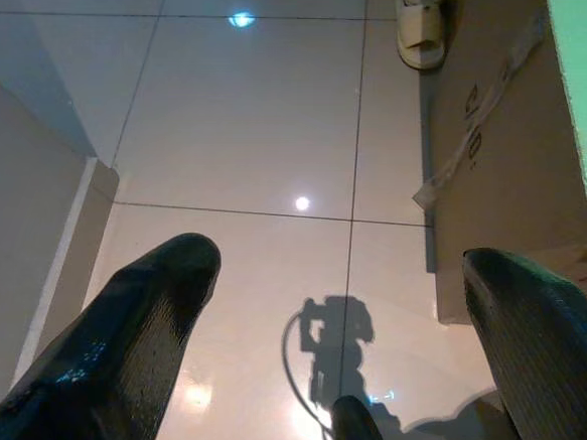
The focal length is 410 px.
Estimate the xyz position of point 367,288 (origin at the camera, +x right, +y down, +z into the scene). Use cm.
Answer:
(14.6, 13.7, 81.3)

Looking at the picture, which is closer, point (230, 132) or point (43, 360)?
point (43, 360)

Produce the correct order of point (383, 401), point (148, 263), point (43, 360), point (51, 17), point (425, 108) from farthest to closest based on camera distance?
point (51, 17), point (425, 108), point (383, 401), point (148, 263), point (43, 360)

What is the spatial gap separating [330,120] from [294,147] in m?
0.107

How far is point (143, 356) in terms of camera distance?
68mm

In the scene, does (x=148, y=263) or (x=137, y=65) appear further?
(x=137, y=65)

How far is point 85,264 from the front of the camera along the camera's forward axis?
0.844 m

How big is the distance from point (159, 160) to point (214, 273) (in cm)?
89.8

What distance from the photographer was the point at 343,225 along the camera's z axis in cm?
86.0

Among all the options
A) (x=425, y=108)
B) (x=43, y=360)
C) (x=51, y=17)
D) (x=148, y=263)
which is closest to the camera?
(x=43, y=360)

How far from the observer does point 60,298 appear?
78.2cm

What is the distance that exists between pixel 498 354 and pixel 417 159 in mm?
853

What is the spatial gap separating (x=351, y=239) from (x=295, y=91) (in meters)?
0.385

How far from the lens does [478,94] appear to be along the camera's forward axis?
517 millimetres

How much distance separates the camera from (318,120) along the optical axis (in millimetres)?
944

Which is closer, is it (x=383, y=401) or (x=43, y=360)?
(x=43, y=360)

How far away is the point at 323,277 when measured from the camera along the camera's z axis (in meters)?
0.828

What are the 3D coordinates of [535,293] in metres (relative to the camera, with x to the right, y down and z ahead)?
(0.045, 0.014, 0.075)

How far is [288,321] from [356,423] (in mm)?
219

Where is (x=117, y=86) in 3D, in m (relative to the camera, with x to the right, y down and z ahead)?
(-0.433, -0.329, 1.012)

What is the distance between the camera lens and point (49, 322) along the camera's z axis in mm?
757

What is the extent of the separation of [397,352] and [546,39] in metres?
0.603

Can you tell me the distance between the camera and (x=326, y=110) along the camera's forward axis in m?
0.951
